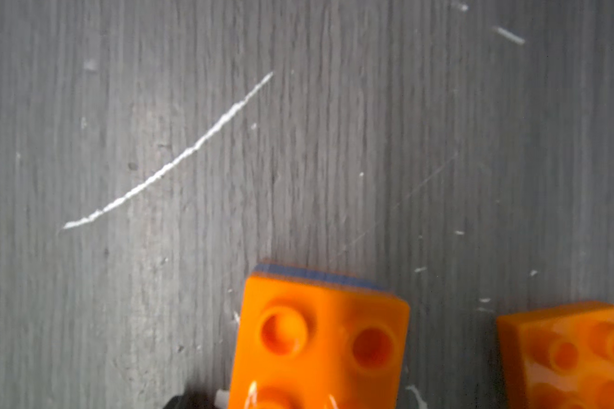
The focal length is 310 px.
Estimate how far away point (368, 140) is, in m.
0.094
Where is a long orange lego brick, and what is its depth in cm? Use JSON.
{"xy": [320, 341], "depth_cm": 6.0}
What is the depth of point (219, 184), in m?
0.095
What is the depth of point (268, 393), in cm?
6.0
